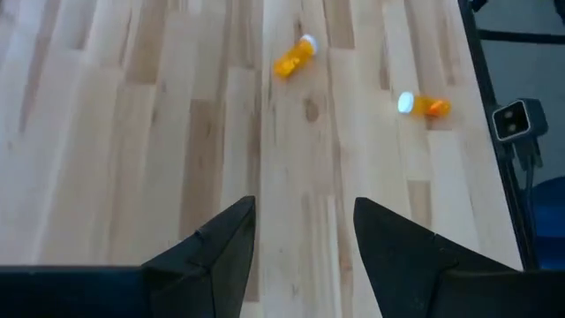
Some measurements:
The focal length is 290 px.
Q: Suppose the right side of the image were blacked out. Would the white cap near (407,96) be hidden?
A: yes
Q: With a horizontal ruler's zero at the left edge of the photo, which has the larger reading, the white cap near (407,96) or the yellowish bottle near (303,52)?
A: the white cap
